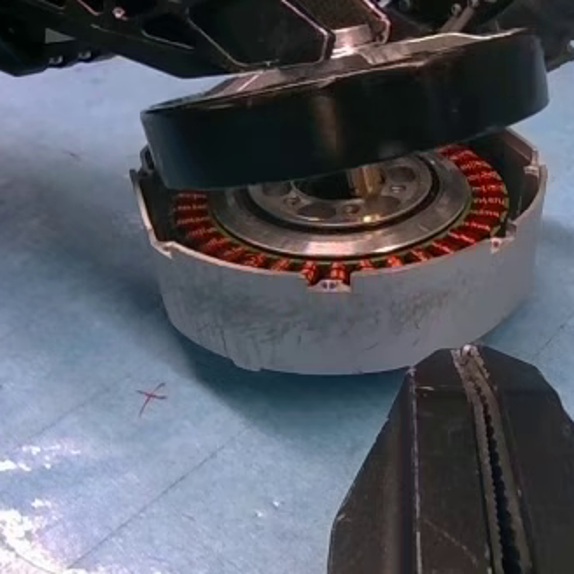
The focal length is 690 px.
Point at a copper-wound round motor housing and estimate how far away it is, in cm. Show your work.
Pixel: (308, 315)
Endpoints: (156, 267), (534, 246)
Size in pixels = sqrt((534 - 156)^2 + (267 - 246)^2) = 379 px
Actual size: about 7.9 cm
Depth = focal length * actual size / size in pixels = 690 * 7.9 / 379 = 14.4 cm
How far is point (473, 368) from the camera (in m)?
0.087
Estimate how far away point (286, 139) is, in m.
0.111
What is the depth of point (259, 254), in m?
0.139
